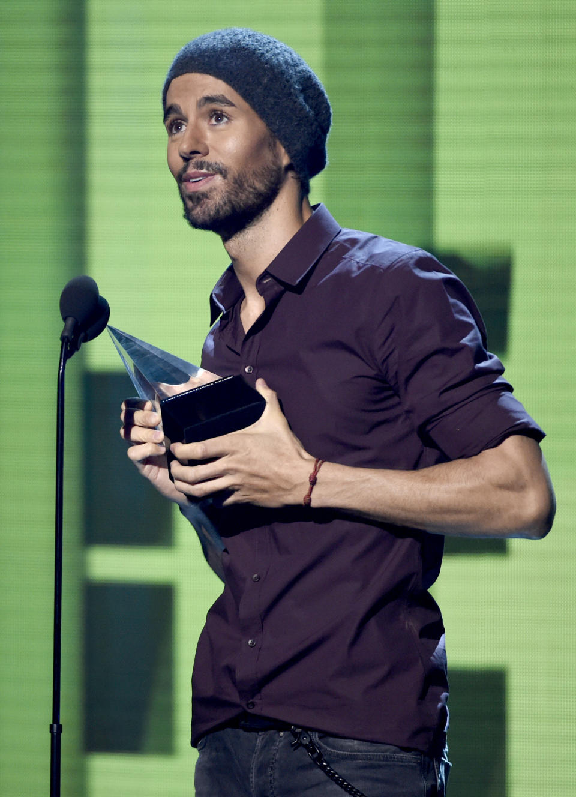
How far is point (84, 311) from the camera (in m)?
7.091
